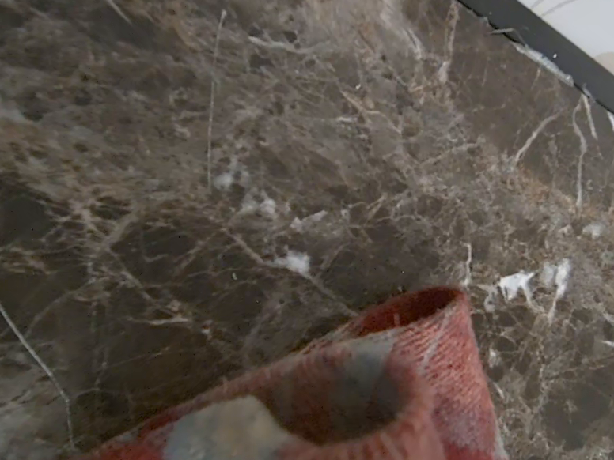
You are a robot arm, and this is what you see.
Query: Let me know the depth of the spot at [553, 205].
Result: 221mm from the camera.
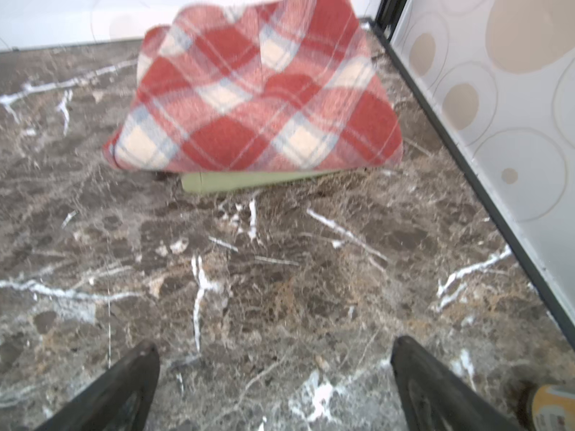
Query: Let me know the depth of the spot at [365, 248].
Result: 227mm from the camera.
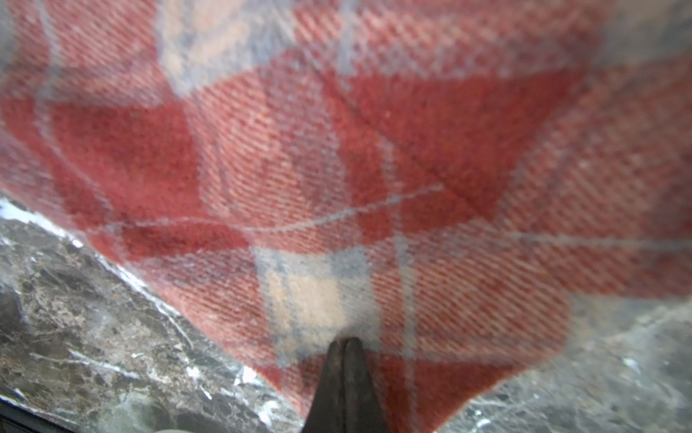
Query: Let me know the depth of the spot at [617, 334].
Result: 78mm from the camera.
